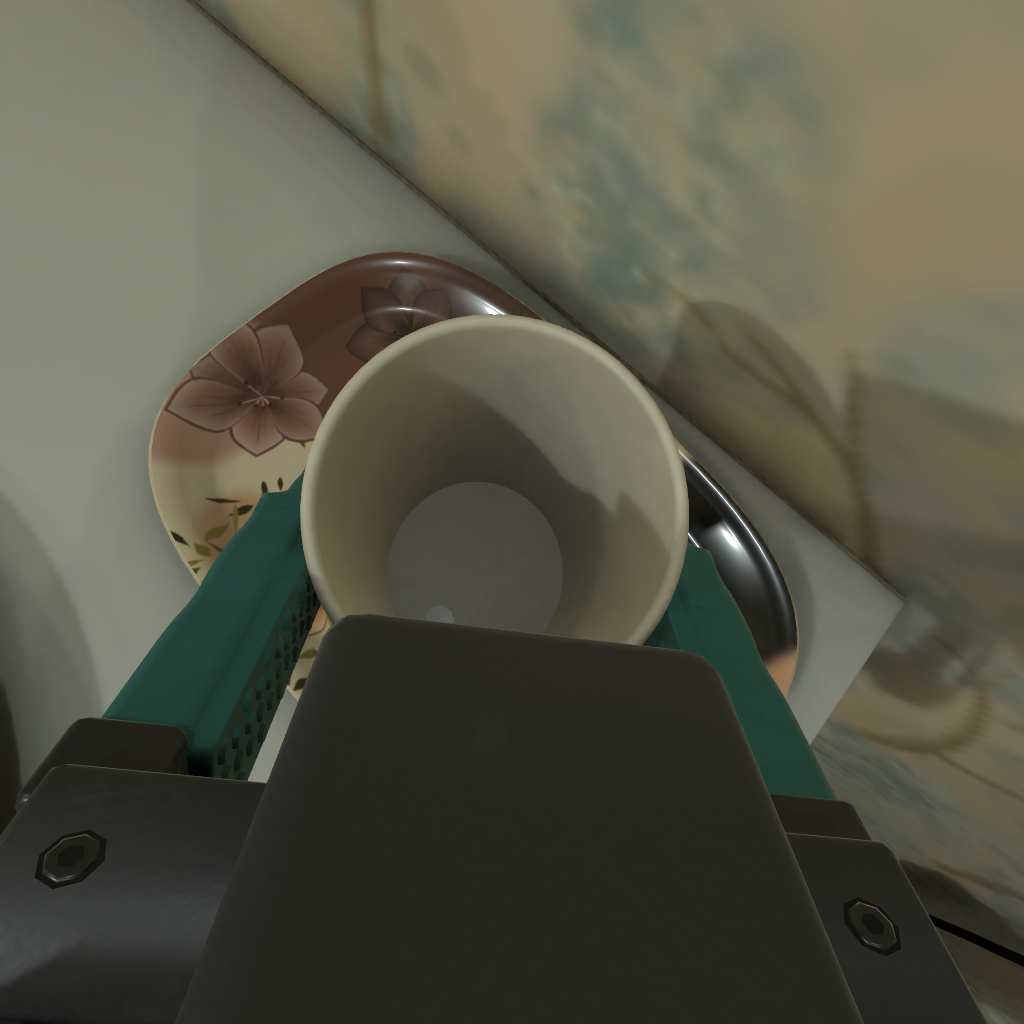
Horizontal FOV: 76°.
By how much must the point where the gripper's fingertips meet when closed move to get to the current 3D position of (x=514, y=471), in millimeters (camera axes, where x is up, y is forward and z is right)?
(2, 10, 6)

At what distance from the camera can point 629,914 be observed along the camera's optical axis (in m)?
0.03

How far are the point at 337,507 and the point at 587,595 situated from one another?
0.208 feet

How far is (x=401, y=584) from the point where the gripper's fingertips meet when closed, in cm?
3.9

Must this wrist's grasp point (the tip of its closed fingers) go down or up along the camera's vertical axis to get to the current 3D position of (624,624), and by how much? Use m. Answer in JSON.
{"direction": "down", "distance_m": 0.029}

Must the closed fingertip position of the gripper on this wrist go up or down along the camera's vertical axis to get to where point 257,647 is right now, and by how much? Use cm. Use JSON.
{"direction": "down", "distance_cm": 2.7}

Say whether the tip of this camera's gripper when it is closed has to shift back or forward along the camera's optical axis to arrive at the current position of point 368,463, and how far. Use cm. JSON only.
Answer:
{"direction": "back", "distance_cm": 3.0}

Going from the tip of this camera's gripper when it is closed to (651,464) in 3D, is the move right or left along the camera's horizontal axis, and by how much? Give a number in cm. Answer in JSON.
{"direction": "right", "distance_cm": 3.3}

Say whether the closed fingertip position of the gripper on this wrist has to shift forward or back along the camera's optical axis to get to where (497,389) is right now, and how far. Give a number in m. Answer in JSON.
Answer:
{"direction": "back", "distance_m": 0.024}

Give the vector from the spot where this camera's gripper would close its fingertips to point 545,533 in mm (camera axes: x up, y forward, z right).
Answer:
(-15, 17, 15)

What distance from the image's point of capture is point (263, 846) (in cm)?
3.3

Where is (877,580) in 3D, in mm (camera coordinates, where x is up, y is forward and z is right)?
(-27, 255, 143)

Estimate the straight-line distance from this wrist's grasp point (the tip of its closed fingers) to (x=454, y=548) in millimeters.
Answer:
25

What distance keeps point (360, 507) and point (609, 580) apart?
0.187 feet

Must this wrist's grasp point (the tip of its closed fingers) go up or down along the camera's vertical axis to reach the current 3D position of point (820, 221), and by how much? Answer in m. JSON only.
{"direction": "up", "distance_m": 0.065}

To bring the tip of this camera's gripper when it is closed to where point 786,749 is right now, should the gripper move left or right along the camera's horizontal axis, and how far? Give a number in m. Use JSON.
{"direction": "right", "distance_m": 0.042}

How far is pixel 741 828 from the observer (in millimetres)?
38

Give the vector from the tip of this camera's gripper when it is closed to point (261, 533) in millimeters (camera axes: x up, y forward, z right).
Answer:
(-12, -55, -38)

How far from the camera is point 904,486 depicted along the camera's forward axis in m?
0.21

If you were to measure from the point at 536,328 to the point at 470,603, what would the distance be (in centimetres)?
8.1
